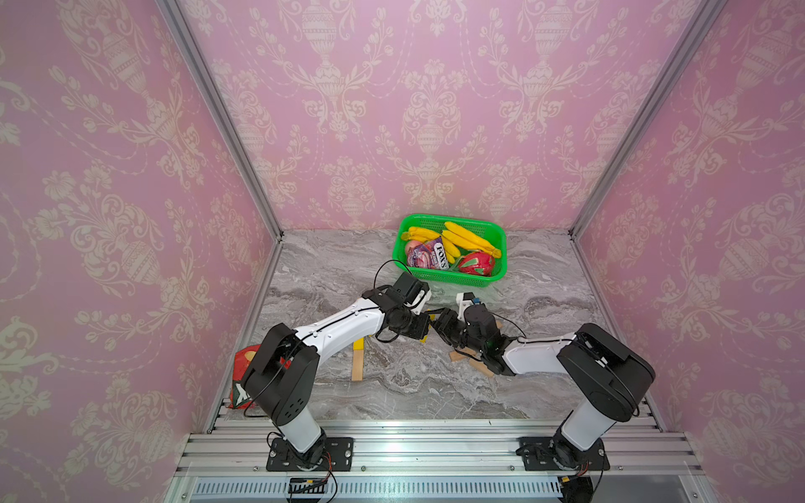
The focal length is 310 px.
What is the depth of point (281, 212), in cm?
119.2
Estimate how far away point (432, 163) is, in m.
1.025
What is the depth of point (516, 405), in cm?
82.7
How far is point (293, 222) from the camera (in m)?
1.234
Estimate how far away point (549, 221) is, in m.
1.236
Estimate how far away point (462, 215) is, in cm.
120.4
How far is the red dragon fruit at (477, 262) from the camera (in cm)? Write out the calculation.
Edges: (460, 259), (494, 266)
True size ≈ 11.5 cm
Size in the image = √((494 - 460)² + (266 - 259)²) = 35 px
Depth = focal length · true size / size in the image = 310 · 11.5 / 35 = 101.9 cm
